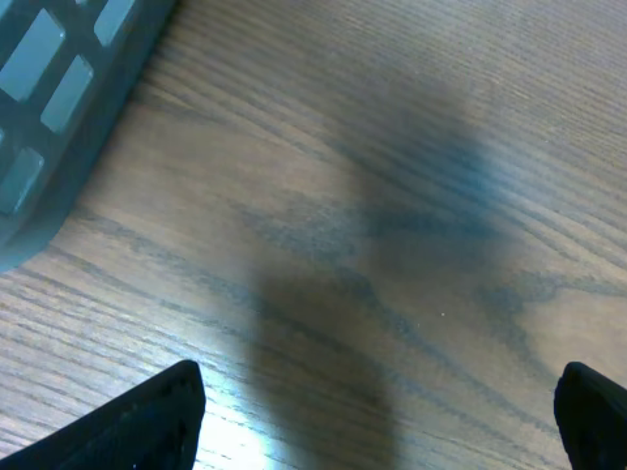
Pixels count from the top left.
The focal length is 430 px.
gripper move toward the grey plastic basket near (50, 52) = Left 0.102 meters / up 0.066 meters / forward 0.073 meters.
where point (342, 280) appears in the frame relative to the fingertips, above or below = Above.
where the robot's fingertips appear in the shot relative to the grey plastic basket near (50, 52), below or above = Below.
